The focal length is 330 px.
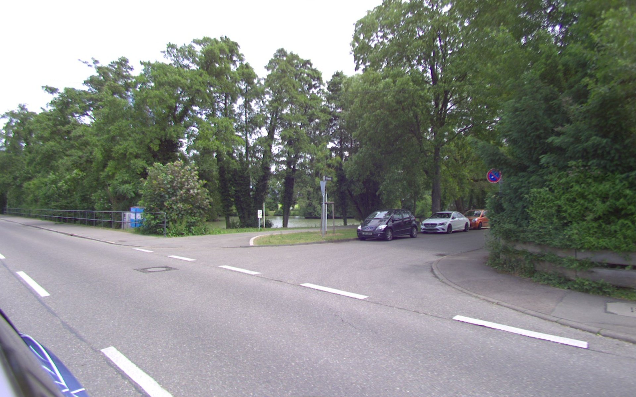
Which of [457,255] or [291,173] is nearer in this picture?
[457,255]

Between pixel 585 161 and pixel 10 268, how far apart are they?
1230 centimetres

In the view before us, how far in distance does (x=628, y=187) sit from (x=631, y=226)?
0.66 m

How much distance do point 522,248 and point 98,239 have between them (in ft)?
56.1

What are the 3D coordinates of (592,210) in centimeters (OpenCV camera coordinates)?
(509, 24, 603)

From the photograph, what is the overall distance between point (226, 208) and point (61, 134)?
15.8m

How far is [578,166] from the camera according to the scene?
6.05 metres

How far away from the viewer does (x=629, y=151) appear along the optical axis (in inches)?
219

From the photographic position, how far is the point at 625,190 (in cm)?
558

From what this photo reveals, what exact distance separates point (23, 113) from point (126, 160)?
37337mm

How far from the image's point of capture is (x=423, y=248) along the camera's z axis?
43.3 feet

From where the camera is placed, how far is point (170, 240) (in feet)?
50.6

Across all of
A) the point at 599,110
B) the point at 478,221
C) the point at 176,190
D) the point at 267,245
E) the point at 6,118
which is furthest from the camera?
the point at 6,118

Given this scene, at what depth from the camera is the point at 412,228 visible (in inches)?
704

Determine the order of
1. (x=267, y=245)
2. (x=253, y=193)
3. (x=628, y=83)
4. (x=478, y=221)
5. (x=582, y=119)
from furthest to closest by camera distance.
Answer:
(x=253, y=193) > (x=478, y=221) > (x=267, y=245) > (x=582, y=119) > (x=628, y=83)

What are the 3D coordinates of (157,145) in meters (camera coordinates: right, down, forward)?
(-10.36, -3.35, 21.96)

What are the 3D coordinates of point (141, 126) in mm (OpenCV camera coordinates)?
(-11840, -4756, 22760)

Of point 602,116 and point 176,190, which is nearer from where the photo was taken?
point 602,116

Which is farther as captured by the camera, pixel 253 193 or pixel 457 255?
pixel 253 193

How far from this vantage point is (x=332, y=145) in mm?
41453

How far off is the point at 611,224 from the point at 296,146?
2694 cm

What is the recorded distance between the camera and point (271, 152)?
102 feet

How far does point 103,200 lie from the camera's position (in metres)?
23.9
